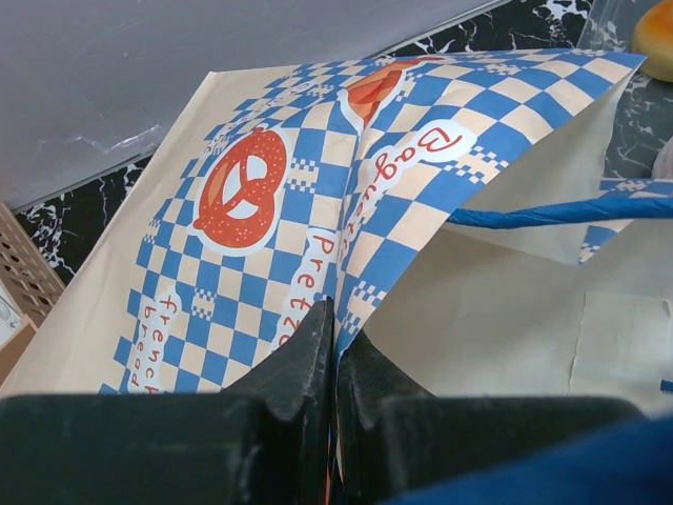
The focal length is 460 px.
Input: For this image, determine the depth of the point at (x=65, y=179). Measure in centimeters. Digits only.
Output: 50.5
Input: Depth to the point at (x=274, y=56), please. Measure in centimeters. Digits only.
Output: 46.8
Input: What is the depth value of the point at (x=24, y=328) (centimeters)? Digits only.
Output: 32.2
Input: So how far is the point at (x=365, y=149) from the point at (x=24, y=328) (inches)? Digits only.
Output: 11.8
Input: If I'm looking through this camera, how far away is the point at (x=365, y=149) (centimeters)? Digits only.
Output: 15.3
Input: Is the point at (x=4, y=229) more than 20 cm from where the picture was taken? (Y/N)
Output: Y
